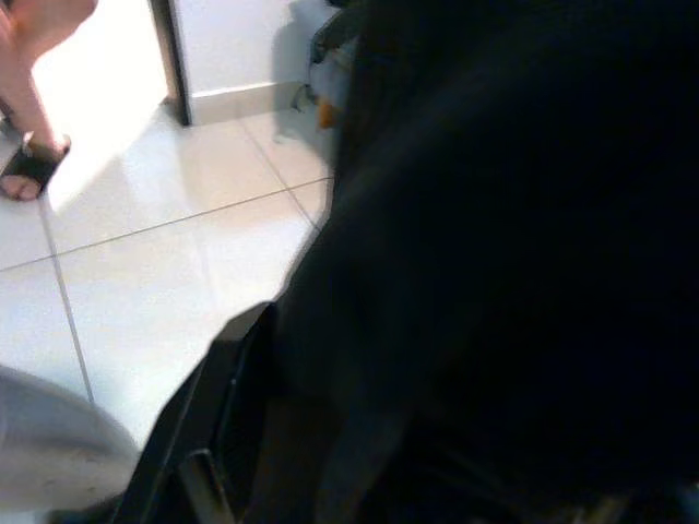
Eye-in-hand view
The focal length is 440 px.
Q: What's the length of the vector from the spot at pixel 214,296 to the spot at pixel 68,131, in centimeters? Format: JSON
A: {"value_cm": 65.5}
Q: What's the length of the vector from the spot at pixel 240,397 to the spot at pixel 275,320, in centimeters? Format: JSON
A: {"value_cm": 2.2}
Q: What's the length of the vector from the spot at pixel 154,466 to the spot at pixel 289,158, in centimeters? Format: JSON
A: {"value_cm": 117.4}
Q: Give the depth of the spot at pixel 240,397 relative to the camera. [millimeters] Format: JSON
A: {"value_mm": 80}
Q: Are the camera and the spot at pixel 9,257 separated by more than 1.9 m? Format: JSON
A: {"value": false}
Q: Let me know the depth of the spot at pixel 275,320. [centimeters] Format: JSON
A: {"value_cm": 9.8}
